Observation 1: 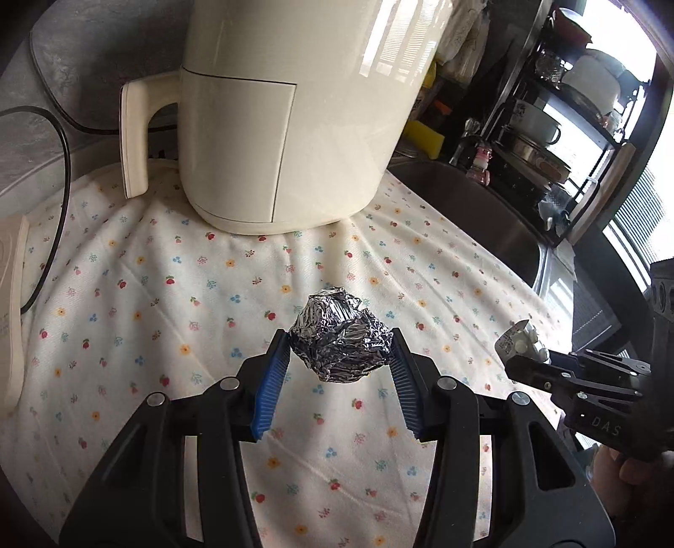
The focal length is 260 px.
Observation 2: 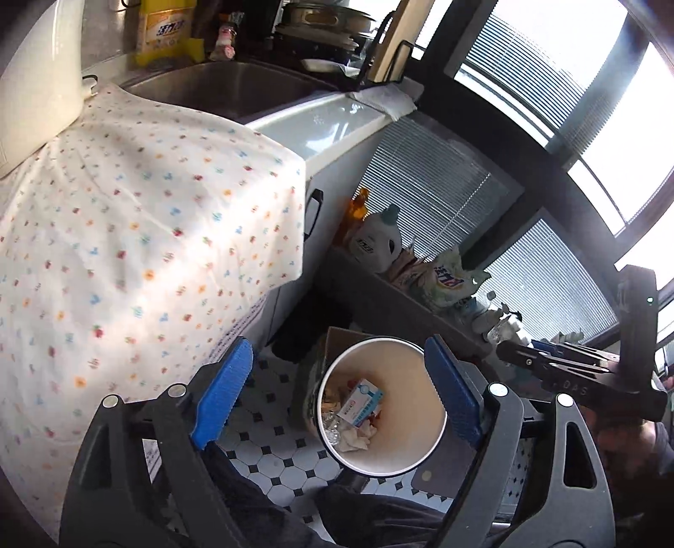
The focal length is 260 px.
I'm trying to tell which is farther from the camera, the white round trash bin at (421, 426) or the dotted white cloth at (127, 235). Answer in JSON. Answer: {"value": "white round trash bin"}
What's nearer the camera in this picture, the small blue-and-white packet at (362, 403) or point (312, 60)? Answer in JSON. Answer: {"value": "point (312, 60)"}
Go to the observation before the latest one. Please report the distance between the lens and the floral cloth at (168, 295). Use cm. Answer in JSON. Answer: {"value_cm": 15.3}
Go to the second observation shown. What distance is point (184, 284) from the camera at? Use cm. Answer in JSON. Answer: {"value_cm": 15.5}
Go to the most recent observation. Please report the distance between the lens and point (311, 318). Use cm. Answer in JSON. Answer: {"value_cm": 110.3}
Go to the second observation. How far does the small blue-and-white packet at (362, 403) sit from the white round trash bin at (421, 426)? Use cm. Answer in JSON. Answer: {"value_cm": 15.0}
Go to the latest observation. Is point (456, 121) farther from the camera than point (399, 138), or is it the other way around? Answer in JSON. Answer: {"value": "point (399, 138)"}
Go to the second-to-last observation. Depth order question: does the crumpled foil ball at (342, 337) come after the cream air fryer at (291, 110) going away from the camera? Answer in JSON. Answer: {"value": false}
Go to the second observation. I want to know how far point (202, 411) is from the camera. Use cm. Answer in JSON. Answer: {"value_cm": 6.4}
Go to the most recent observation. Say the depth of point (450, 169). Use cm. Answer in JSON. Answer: {"value_cm": 66.2}
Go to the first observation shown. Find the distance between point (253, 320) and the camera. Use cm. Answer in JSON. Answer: {"value_cm": 17.0}
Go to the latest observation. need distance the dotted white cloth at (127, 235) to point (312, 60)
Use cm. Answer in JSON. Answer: {"value_cm": 39.2}
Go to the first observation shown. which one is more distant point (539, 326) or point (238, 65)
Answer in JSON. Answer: {"value": "point (539, 326)"}
